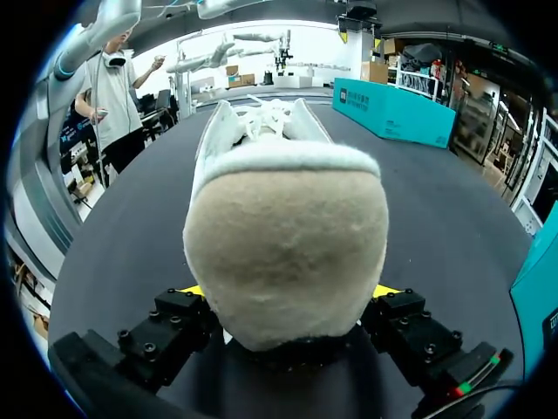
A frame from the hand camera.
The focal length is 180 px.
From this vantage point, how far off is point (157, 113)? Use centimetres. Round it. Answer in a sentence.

In camera coordinates, point (157, 113) has a depth of 134 centimetres.

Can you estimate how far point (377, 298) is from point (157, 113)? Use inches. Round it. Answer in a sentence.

The straight-line distance between point (157, 113) and point (377, 298) is 88 inches.

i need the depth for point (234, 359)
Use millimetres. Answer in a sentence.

The distance from the camera to point (234, 359) is 86 millimetres.

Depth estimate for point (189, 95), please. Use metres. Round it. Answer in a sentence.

From where the picture was taken, point (189, 95) is about 1.53 metres away.

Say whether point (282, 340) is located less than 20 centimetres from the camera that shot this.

yep

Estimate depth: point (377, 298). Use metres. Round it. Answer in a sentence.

Point (377, 298) has a depth from the camera of 0.07 metres.

